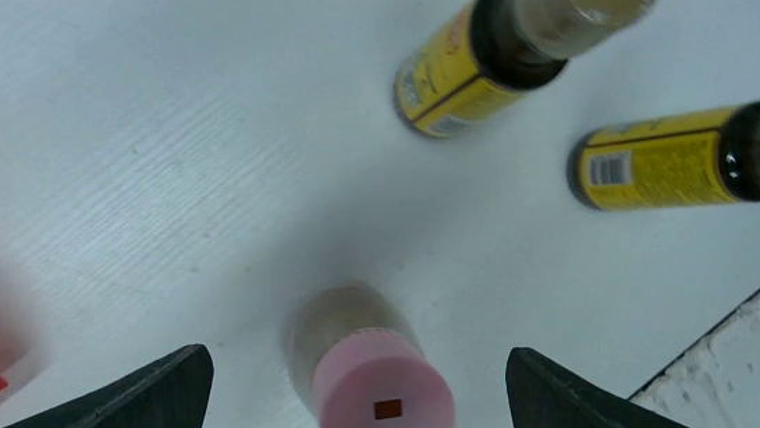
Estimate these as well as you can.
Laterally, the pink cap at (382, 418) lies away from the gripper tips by 0.006 m to the right.
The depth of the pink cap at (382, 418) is 0.176 m.
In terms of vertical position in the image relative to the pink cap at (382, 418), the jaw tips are further up.
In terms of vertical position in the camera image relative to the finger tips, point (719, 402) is further down.
